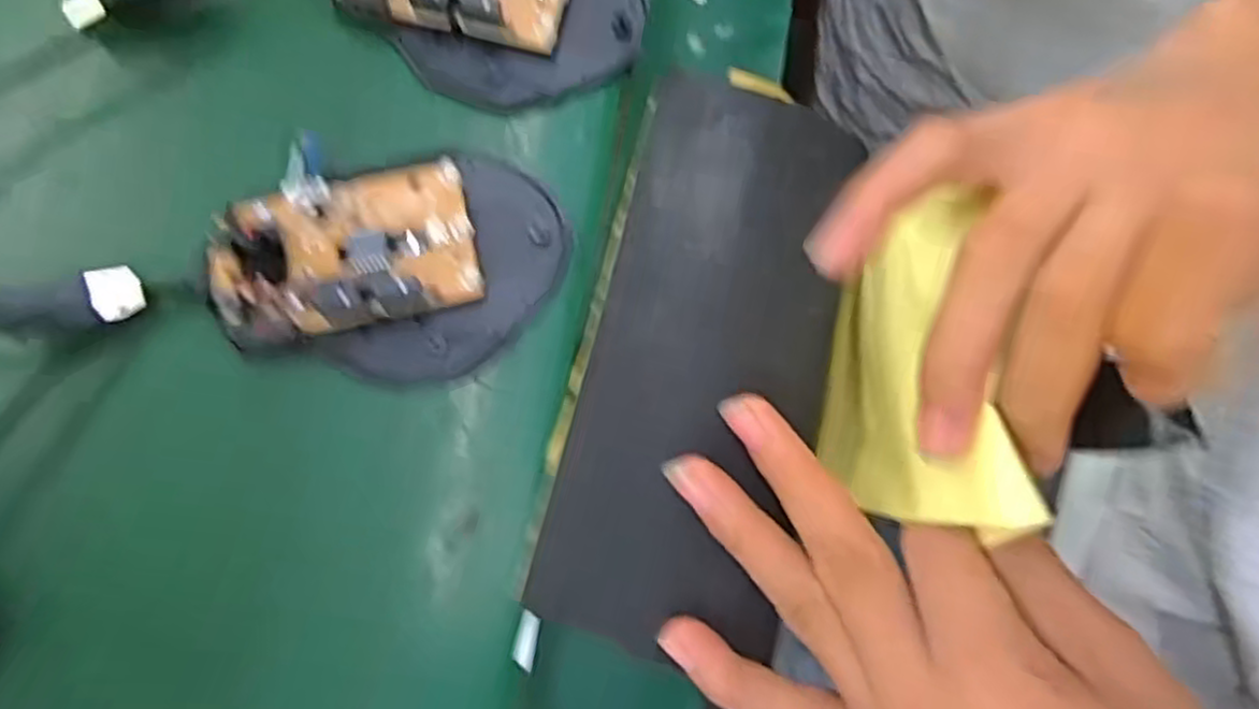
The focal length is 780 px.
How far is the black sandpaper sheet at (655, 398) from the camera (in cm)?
24.6
